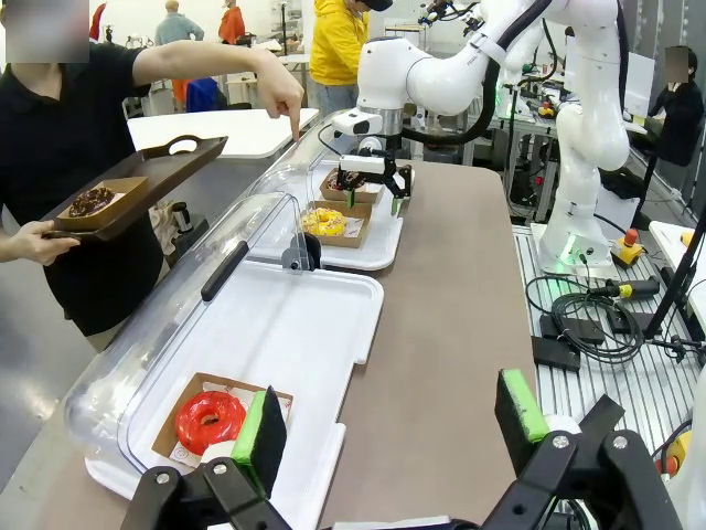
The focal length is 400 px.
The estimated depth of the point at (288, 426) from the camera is 0.459m.
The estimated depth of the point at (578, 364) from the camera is 0.687m.
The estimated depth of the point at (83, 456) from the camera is 0.408m.
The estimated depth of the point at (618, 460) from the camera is 0.075m.
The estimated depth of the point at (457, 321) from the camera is 0.616m.
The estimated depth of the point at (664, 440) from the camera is 0.540m.
